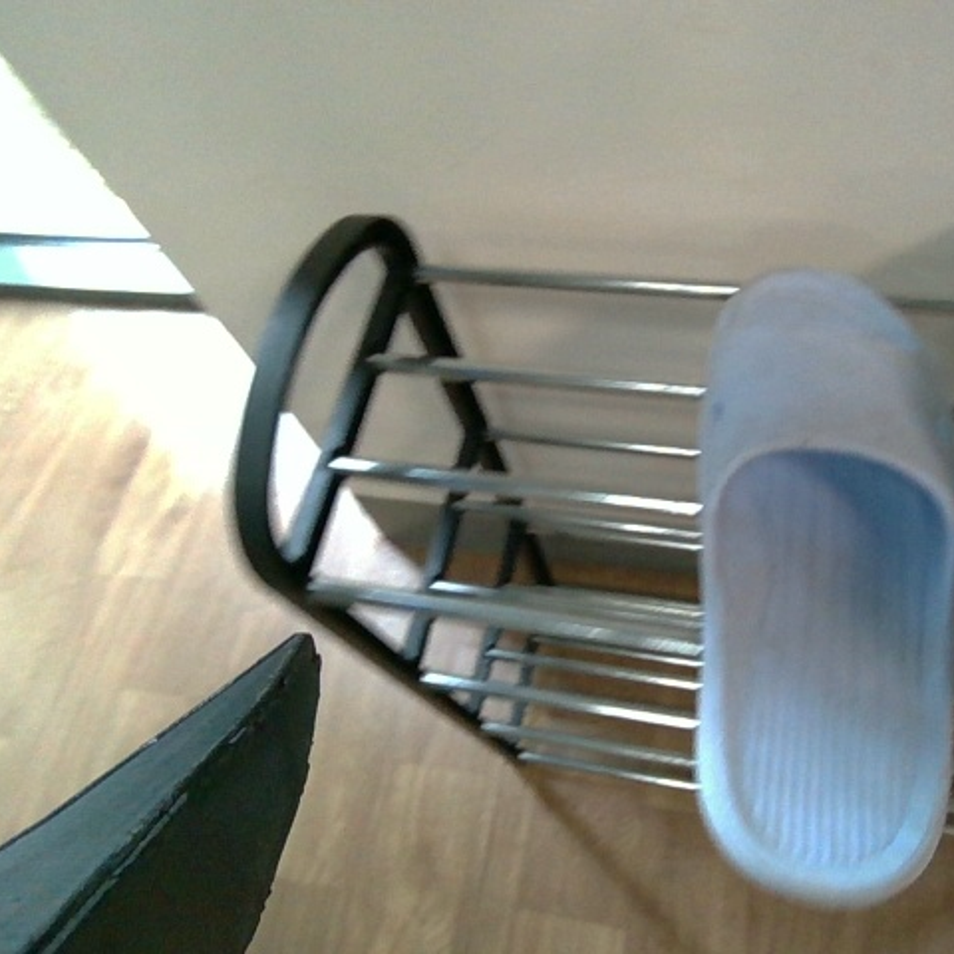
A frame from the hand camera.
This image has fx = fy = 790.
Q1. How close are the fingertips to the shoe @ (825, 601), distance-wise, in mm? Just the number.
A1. 178

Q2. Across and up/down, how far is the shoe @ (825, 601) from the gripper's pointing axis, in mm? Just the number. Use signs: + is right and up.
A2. 71, -94

